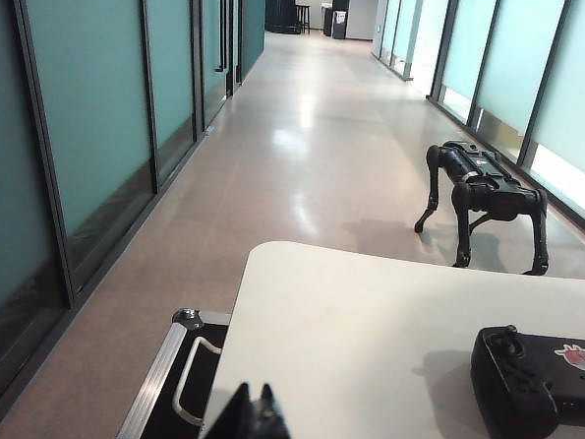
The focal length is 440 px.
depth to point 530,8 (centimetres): 279
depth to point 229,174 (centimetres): 256
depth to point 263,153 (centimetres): 291
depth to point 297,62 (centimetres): 577
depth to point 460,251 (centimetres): 150
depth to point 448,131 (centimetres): 368
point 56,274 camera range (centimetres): 131
